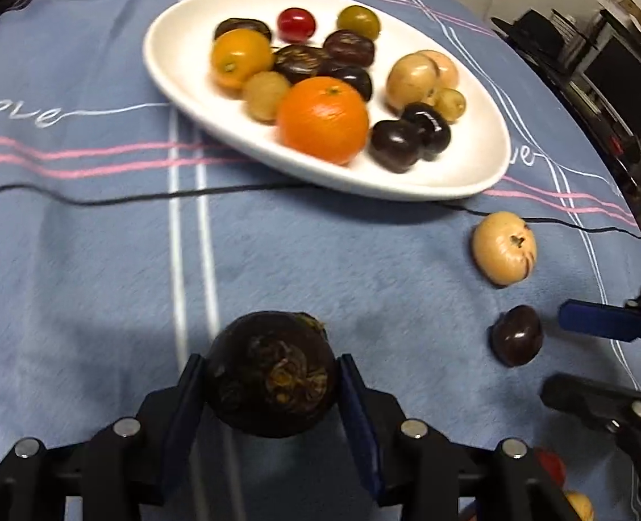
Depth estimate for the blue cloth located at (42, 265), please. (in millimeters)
112 millimeters.

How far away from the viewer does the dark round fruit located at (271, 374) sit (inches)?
4.0 inches.

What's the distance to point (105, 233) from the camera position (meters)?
0.133 meters.

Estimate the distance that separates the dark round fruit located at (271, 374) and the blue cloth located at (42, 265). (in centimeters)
10.6 centimeters.

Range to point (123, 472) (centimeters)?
5.4 centimeters.

